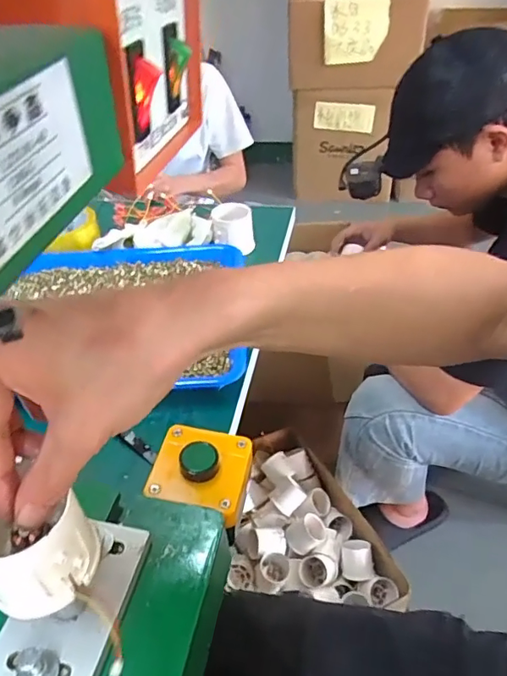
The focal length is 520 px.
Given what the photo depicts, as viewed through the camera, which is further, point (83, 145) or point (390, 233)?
point (390, 233)

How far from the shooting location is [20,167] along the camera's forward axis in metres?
0.12

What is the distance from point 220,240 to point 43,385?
0.49 meters

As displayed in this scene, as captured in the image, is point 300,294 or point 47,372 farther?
point 300,294

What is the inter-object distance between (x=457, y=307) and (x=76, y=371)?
8.49 inches

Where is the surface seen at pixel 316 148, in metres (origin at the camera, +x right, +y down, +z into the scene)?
(0.249, -0.746, 2.062)

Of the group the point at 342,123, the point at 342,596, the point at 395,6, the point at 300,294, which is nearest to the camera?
the point at 300,294

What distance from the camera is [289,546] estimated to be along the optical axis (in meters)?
0.88

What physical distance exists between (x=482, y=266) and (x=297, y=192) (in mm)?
2055

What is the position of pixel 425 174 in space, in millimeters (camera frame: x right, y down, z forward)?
(243, -230, 741)

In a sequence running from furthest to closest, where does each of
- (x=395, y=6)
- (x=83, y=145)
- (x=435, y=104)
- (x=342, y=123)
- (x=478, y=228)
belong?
(x=342, y=123) > (x=395, y=6) > (x=478, y=228) > (x=435, y=104) > (x=83, y=145)

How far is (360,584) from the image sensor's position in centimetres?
84.7

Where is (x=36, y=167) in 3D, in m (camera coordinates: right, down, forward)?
(-0.052, -0.041, 0.124)

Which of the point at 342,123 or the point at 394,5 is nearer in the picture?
the point at 394,5

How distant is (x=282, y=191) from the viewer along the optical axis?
2461 millimetres

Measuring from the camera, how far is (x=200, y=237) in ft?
2.25

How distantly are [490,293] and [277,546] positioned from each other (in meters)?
0.69

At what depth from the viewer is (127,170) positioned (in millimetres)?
175

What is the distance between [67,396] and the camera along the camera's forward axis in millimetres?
203

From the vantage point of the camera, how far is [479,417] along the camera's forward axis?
0.84 meters

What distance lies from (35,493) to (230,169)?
4.456 feet

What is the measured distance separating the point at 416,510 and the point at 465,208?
62.7 cm

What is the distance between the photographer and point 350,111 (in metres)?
1.95
